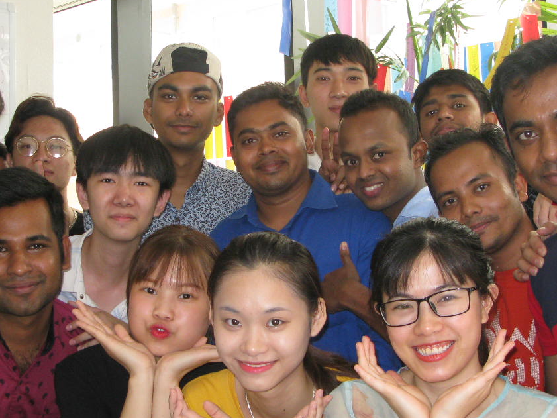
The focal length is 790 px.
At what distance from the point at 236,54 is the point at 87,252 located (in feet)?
10.7

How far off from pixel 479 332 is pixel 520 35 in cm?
205

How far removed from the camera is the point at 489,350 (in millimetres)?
1575

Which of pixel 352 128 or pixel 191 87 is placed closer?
pixel 352 128

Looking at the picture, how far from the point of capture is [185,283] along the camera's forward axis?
1874 mm

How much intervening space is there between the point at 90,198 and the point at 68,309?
0.33m

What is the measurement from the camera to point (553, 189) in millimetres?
1637

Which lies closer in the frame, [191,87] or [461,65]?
[191,87]

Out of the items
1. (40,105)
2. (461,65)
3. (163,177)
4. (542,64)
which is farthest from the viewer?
(461,65)

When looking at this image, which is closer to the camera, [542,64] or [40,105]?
[542,64]

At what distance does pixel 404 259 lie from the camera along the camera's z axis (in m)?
1.49

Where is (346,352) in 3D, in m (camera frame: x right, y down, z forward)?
(0.18, 0.38, 2.12)

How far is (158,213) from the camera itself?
2421mm

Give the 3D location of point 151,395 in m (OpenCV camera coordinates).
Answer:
(-0.27, 0.40, 1.72)

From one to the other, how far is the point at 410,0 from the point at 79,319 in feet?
9.99

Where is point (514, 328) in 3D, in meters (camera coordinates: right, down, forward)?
(0.55, 0.28, 1.83)

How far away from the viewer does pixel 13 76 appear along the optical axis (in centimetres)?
409

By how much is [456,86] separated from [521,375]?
3.94ft

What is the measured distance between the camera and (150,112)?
2.94 meters

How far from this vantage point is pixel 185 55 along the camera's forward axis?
288 centimetres

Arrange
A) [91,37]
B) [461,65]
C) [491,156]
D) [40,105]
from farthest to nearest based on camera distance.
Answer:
[91,37], [461,65], [40,105], [491,156]

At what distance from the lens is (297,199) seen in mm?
2410

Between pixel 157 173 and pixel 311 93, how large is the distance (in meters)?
0.91
